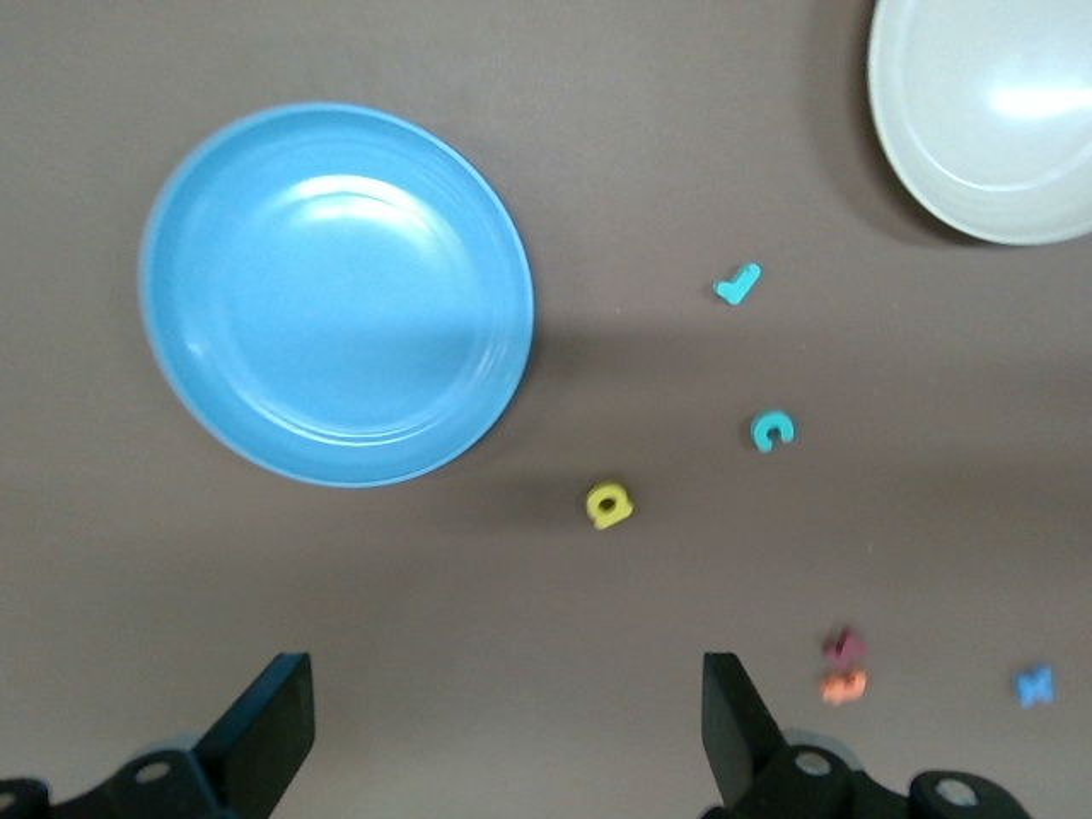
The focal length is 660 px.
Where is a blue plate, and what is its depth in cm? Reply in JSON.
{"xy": [338, 299], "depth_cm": 35.6}
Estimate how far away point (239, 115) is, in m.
0.333
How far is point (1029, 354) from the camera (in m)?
0.404
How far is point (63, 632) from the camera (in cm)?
40.4
